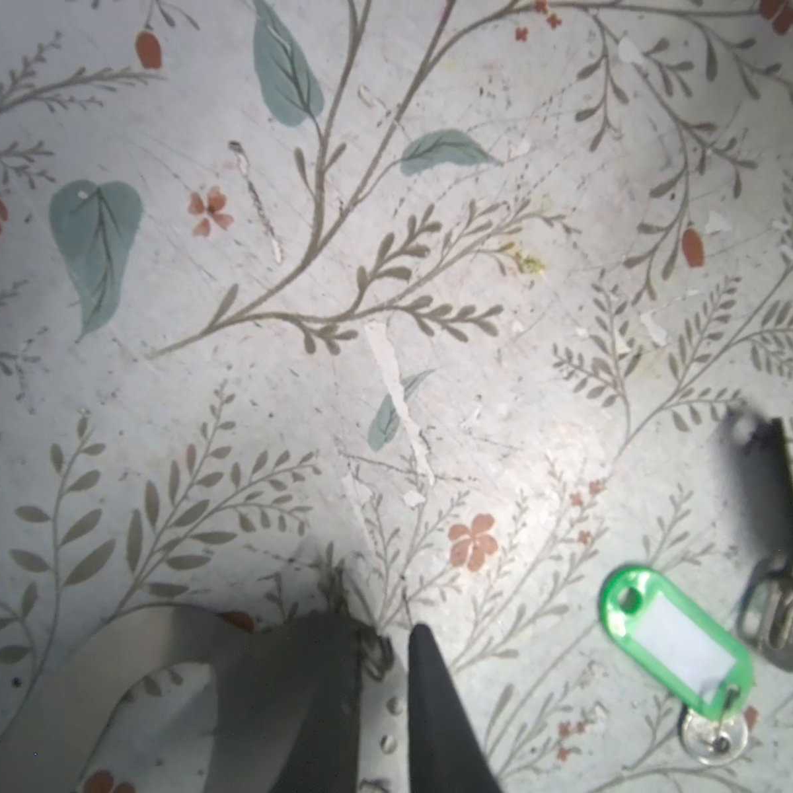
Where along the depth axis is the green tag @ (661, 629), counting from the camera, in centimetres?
roughly 12.4 cm
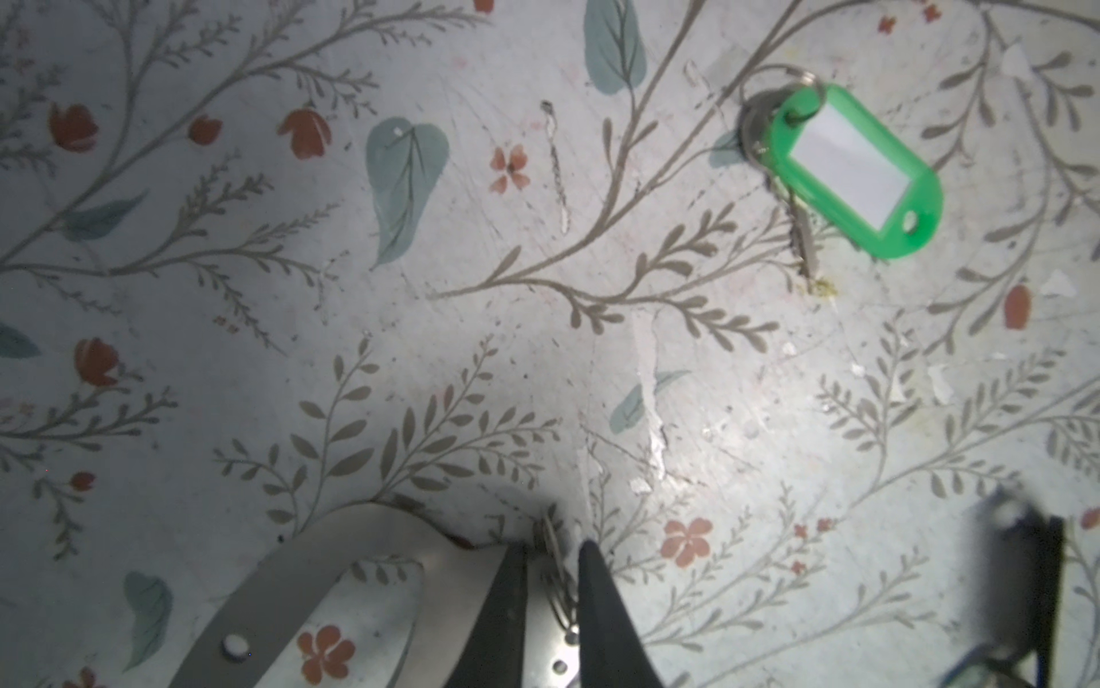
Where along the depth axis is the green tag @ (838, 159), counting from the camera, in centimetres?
roughly 9.3 cm
